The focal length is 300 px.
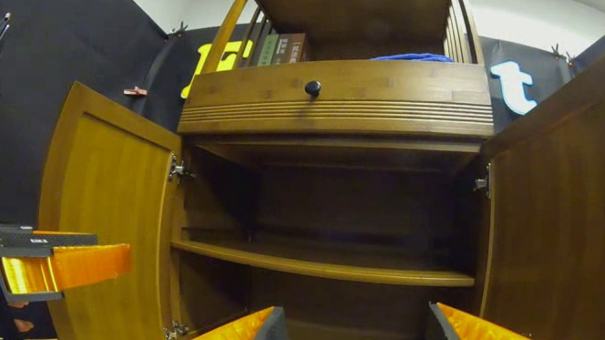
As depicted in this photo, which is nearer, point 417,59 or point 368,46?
point 417,59

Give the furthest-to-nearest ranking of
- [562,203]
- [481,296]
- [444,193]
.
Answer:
1. [444,193]
2. [481,296]
3. [562,203]

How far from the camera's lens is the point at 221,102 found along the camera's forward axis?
52.4 cm

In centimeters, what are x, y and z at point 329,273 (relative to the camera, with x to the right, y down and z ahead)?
(3.5, 16.9, 39.5)

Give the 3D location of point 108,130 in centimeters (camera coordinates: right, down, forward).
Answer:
(-27.6, -6.2, 34.4)

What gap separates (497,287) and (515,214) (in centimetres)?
11.1

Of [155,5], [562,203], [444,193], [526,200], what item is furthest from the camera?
[155,5]

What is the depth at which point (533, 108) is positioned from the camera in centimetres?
22.3

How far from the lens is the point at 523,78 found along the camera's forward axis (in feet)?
2.92

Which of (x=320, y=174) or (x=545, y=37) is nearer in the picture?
(x=320, y=174)

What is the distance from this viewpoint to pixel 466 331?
9.6cm

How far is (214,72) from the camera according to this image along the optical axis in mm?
558

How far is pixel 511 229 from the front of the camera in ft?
0.87

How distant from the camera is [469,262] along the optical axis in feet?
1.31

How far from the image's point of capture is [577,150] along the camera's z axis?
0.511ft

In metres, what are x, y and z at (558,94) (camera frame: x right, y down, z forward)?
(0.221, -0.080, 0.176)

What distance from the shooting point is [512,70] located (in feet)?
2.98

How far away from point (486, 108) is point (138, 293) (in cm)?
65.3

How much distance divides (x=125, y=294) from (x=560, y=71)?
1.68 m

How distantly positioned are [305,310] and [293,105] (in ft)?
2.00

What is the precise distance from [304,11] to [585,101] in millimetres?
871

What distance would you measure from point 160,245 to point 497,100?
1172 millimetres
